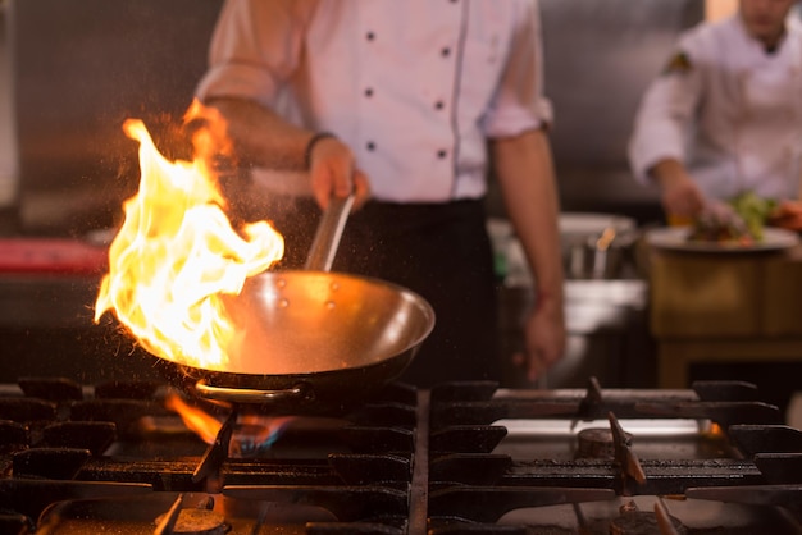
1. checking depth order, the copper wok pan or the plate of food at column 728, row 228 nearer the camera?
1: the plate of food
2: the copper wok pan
2
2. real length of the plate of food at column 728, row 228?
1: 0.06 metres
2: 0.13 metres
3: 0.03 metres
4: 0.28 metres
4
